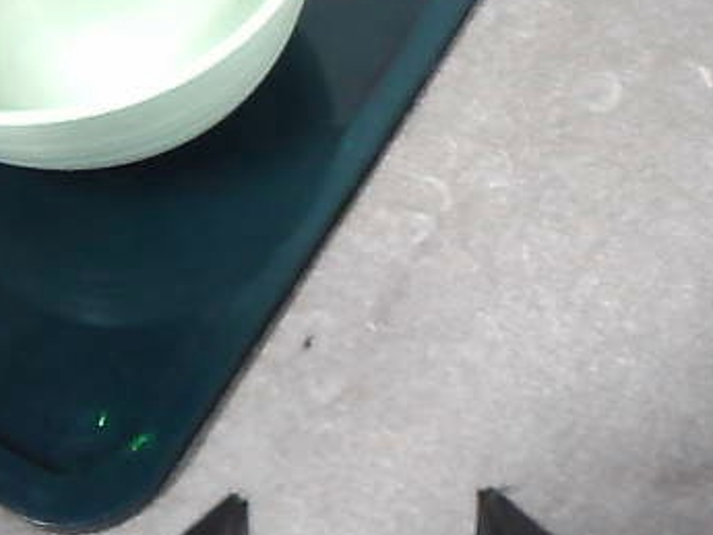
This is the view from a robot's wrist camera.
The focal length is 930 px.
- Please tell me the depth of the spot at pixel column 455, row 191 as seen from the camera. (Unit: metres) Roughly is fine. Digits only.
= 0.27
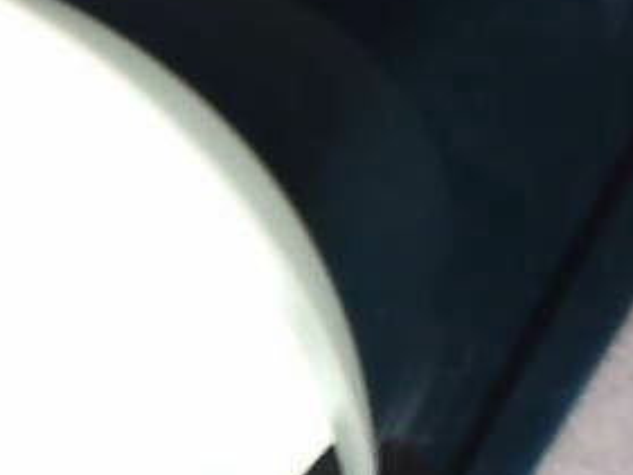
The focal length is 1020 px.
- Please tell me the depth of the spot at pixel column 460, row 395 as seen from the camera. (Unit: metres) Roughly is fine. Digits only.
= 0.16
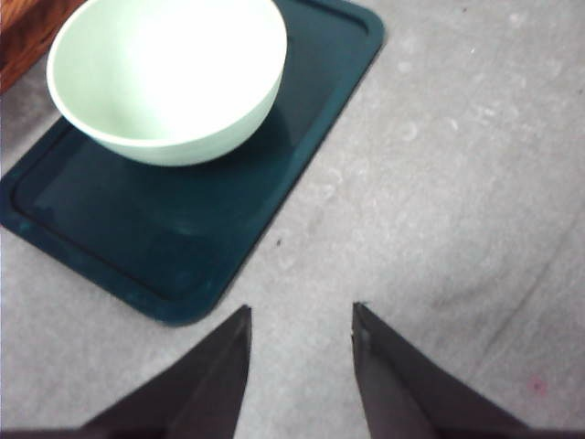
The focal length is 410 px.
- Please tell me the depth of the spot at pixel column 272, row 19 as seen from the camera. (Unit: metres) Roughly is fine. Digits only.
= 0.24
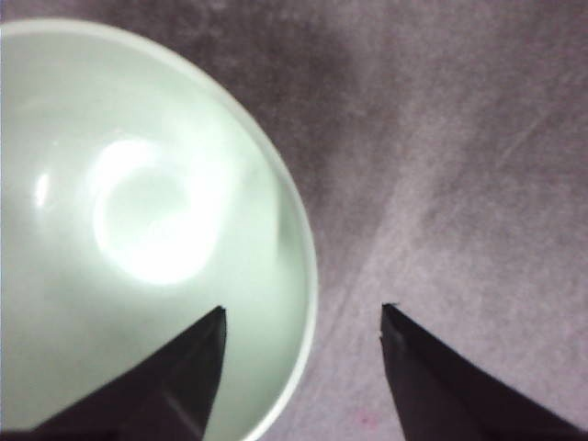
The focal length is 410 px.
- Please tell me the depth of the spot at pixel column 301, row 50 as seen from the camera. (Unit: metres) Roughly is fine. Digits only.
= 0.15
